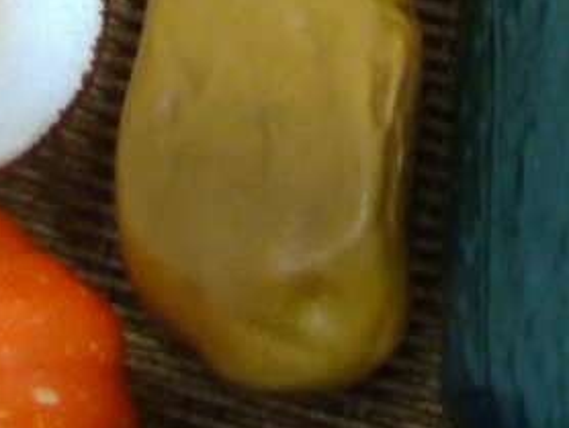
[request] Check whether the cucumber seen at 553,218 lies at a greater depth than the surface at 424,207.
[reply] No
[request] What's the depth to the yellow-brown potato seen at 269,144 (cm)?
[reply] Around 22.0 centimetres.
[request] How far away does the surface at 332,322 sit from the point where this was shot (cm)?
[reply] 22.0 centimetres, roughly.
